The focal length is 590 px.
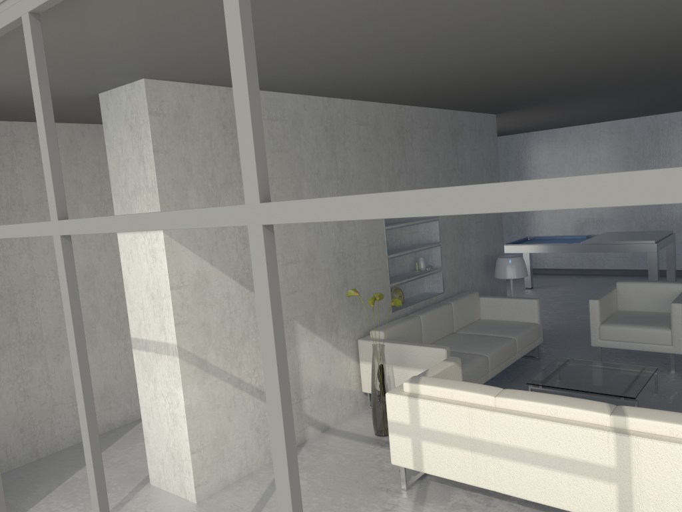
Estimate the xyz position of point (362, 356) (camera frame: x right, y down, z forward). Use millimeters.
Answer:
(173, 803, 4734)

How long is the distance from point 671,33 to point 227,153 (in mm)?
2701

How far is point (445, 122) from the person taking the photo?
592 cm

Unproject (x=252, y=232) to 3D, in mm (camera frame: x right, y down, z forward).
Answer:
(-205, -54, 1360)

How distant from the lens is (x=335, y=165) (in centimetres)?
458

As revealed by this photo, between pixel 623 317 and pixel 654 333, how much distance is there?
1.44 ft

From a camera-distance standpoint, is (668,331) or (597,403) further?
(668,331)

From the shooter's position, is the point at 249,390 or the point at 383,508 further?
the point at 249,390

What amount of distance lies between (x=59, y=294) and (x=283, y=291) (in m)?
1.82

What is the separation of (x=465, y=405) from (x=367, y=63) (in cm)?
199

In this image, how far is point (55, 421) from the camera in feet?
14.9

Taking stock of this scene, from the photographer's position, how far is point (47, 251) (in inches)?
177

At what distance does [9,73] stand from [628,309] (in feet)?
17.9

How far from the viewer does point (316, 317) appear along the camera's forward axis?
441cm

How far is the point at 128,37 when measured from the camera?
2486 millimetres

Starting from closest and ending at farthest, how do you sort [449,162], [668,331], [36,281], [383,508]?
[383,508]
[36,281]
[668,331]
[449,162]

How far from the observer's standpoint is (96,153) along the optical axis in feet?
15.7

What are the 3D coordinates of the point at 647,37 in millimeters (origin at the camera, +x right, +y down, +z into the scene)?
(1765, -1262, 3407)

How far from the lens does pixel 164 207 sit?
3.39 m

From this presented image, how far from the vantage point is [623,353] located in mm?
5670

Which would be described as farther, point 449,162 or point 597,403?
point 449,162

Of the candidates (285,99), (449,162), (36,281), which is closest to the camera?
(285,99)

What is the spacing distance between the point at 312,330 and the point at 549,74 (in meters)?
2.59
